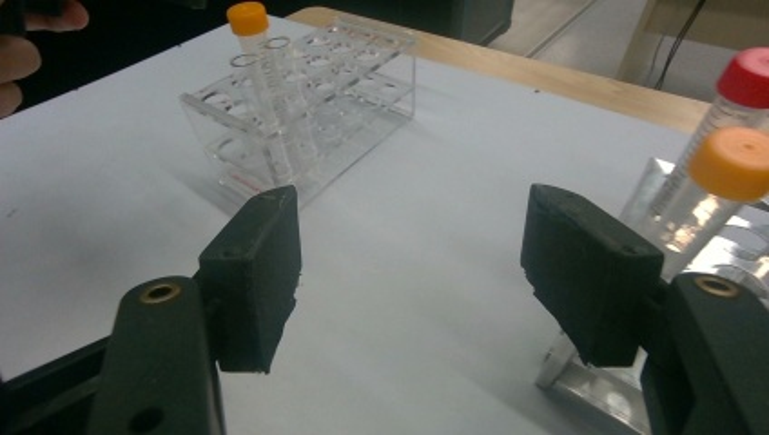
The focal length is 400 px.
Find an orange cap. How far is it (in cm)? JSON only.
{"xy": [730, 158], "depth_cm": 10.7}
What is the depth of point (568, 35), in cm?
204.2
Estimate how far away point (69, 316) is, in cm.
22.7
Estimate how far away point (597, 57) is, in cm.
187.3
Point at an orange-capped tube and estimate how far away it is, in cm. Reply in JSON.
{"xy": [724, 183], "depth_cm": 10.9}
